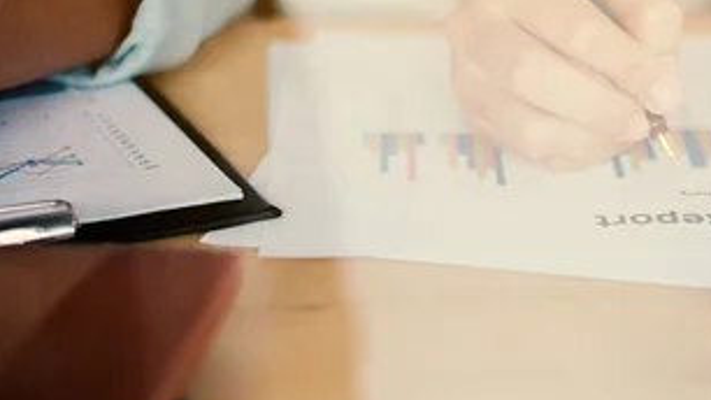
### What's the camera's distance to the clipboard at x=182, y=215?
[a] 0.62 meters
[b] 0.99 meters
[a]

